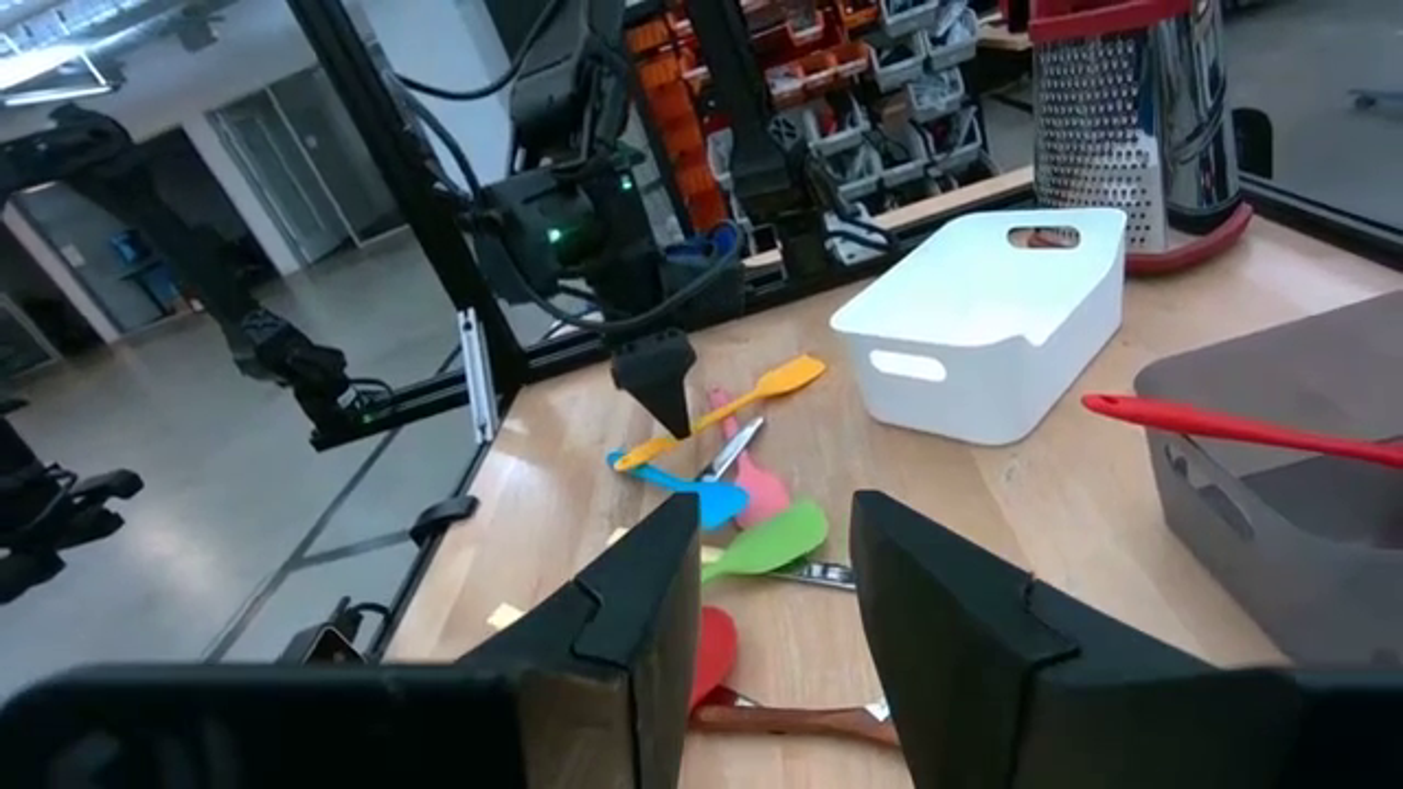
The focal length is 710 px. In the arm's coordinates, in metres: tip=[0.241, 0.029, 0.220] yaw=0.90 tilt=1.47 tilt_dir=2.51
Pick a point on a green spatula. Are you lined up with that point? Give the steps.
Green spatula: pixel (768, 546)
Going straight down, the gripper lands: below the image
Error right in the image ≈ -0.049 m
Error up in the image ≈ 0.256 m
Image right, in the arm's axes = (cos(yaw), sin(yaw)) = (cos(0.90), sin(0.90)) = (0.622, 0.783)
Image up, in the arm's axes = (-sin(yaw), cos(yaw)) = (-0.783, 0.622)
Move = error right * image right + error up * image up = -0.049 * (0.622, 0.783) + 0.256 * (-0.783, 0.622) = (-0.231, 0.121) m
New position = tip + move = (0.241, 0.029) + (-0.231, 0.121) = (0.010, 0.150) m
Length of the move = sqrt((-0.231)^2 + 0.121^2) = 0.261 m
Lined up (within 0.02 m)? 0.261 >= 0.02, so no
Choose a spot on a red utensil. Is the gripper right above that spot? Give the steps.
Red utensil: pixel (1162, 415)
Going straight down, the gripper lands: below the image
Error right in the image ≈ 0.140 m
Error up in the image ≈ 0.165 m
Image right, in the arm's axes = (cos(yaw), sin(yaw)) = (cos(0.90), sin(0.90)) = (0.622, 0.783)
Image up, in the arm's axes = (-sin(yaw), cos(yaw)) = (-0.783, 0.622)
Move = error right * image right + error up * image up = 0.140 * (0.622, 0.783) + 0.165 * (-0.783, 0.622) = (-0.042, 0.212) m
New position = tip + move = (0.241, 0.029) + (-0.042, 0.212) = (0.199, 0.241) m
Length of the move = sqrt((-0.042)^2 + 0.212^2) = 0.216 m
Lined up (within 0.02 m)? 0.216 >= 0.02, so no
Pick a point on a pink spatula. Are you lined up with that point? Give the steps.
Pink spatula: pixel (768, 492)
Going straight down, the gripper lands: below the image
Error right in the image ≈ -0.046 m
Error up in the image ≈ 0.321 m
Image right, in the arm's axes = (cos(yaw), sin(yaw)) = (cos(0.90), sin(0.90)) = (0.622, 0.783)
Image up, in the arm's axes = (-sin(yaw), cos(yaw)) = (-0.783, 0.622)
Move = error right * image right + error up * image up = -0.046 * (0.622, 0.783) + 0.321 * (-0.783, 0.622) = (-0.280, 0.164) m
New position = tip + move = (0.241, 0.029) + (-0.280, 0.164) = (-0.039, 0.193) m
Length of the move = sqrt((-0.280)^2 + 0.164^2) = 0.324 m
Lined up (within 0.02 m)? 0.324 >= 0.02, so no
